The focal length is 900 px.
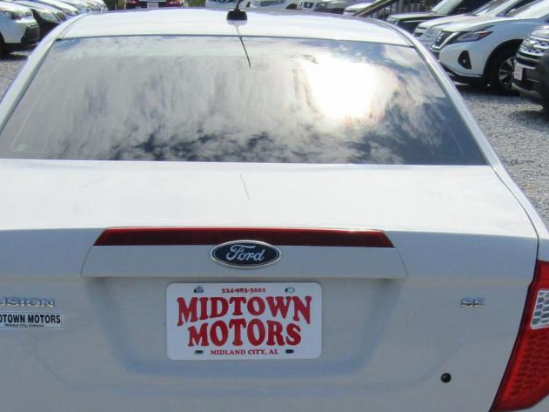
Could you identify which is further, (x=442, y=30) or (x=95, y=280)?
(x=442, y=30)

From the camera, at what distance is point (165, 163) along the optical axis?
7.74 ft

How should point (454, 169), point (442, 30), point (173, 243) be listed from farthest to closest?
point (442, 30) → point (454, 169) → point (173, 243)

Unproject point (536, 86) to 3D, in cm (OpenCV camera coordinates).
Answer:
(326, -147, 1136)

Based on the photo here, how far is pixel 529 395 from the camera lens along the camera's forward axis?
2.02 metres

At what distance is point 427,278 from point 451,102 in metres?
1.03

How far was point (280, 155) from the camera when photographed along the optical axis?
7.97ft

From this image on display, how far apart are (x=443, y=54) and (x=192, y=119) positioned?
39.9 feet

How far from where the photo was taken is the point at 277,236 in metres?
1.92

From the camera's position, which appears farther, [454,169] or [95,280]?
[454,169]

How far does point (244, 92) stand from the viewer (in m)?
2.73

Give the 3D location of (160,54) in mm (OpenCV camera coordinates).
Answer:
(-366, -483, 2930)

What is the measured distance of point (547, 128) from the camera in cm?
1105

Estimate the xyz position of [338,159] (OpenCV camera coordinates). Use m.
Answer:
(0.17, -0.12, 2.44)

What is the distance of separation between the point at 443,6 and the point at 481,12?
10.3ft

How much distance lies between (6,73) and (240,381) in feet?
48.3

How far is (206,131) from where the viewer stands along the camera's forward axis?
2.54 m

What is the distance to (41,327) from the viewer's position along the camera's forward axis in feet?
6.23

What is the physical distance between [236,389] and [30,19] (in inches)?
665

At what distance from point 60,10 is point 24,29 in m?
3.71

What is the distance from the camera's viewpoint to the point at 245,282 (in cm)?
191

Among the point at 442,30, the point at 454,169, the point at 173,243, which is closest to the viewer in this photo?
the point at 173,243

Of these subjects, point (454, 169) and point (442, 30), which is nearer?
point (454, 169)
